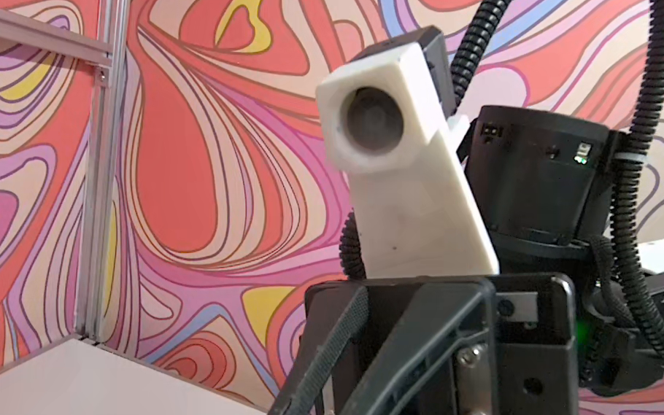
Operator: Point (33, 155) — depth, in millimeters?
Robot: Looks like 711 mm.
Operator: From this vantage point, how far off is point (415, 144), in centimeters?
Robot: Close to 16.6 cm.
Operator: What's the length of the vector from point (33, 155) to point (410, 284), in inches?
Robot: Straight line: 28.5 in.
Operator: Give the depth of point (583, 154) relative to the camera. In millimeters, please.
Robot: Roughly 225 mm from the viewpoint.
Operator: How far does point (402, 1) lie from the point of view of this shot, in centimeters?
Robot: I'd estimate 70.5 cm.
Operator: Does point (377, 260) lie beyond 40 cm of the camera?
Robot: no
